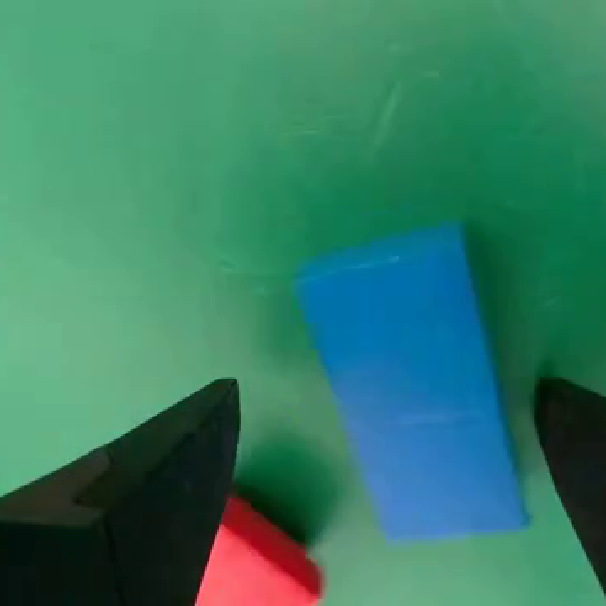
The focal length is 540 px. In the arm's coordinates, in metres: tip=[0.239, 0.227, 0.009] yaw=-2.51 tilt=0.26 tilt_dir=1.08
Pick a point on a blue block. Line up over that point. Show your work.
Blue block: pixel (414, 388)
Where the gripper would land: (384, 396)
Error right in the image ≈ 0.006 m
Error up in the image ≈ 0.004 m
Image right, in the arm's axes = (cos(yaw), sin(yaw)) = (cos(-2.51), sin(-2.51)) = (-0.807, -0.590)
Image up, in the arm's axes = (-sin(yaw), cos(yaw)) = (0.590, -0.807)
Move = error right * image right + error up * image up = 0.006 * (-0.807, -0.590) + 0.004 * (0.590, -0.807) = (-0.002, -0.007) m
Target = tip + move = (0.239, 0.227) + (-0.002, -0.007) = (0.237, 0.220) m
Length of the move = sqrt((-0.002)^2 + (-0.007)^2) = 0.007 m
Already lined up (within 0.02 m)? 0.007 < 0.02, so yes
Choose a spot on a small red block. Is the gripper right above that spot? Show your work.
Small red block: pixel (256, 564)
Where the gripper would land: (384, 396)
Error right in the image ≈ -0.029 m
Error up in the image ≈ -0.051 m
Image right, in the arm's axes = (cos(yaw), sin(yaw)) = (cos(-2.51), sin(-2.51)) = (-0.807, -0.590)
Image up, in the arm's axes = (-sin(yaw), cos(yaw)) = (0.590, -0.807)
Move = error right * image right + error up * image up = -0.029 * (-0.807, -0.590) + (-0.051) * (0.590, -0.807) = (-0.007, 0.058) m
Target = tip + move = (0.239, 0.227) + (-0.007, 0.058) = (0.232, 0.285) m
Length of the move = sqrt((-0.007)^2 + 0.058^2) = 0.058 m
Lined up (within 0.02 m)? 0.058 >= 0.02, so no
